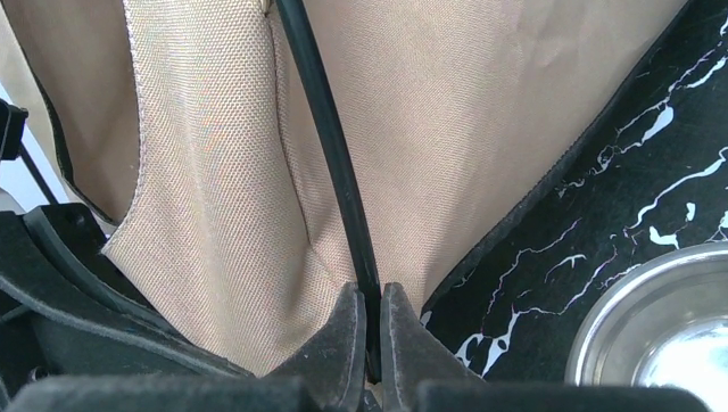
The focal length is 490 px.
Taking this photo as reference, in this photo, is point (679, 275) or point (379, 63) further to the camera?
point (679, 275)

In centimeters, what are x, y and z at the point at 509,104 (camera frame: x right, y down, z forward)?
(5.8, -4.1, 19.7)

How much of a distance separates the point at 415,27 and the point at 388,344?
0.12 metres

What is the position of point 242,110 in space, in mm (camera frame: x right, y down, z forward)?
(-31, -24, 128)

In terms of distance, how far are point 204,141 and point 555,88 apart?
0.539ft

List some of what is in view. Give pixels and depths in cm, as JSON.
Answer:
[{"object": "black pole", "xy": [325, 146], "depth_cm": 12.1}, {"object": "tan canvas", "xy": [469, 89], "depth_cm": 17.8}]

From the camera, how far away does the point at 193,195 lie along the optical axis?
0.14 metres

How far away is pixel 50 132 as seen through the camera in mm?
223

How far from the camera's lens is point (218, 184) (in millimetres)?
135

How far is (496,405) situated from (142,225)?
138 millimetres

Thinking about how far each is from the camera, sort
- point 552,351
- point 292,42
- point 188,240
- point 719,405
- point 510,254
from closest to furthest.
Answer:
1. point 292,42
2. point 188,240
3. point 719,405
4. point 552,351
5. point 510,254

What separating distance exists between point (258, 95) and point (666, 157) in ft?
0.85

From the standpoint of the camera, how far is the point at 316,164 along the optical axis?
0.14 m

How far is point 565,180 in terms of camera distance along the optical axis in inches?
12.43

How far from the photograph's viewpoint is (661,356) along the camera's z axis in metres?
0.23

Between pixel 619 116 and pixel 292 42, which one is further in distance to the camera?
pixel 619 116

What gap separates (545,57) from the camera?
212 mm

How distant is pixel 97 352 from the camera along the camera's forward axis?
17.0 centimetres
